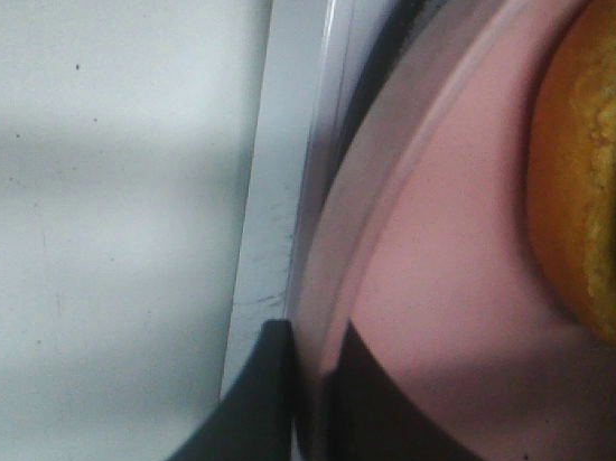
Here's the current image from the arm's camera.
From the lens, the point at (105, 123) is about 16.2 centimetres away.
The distance from the camera to the point at (486, 422) is 14.9 centimetres.
The image puts the point at (35, 447) at a depth of 17.7 centimetres.
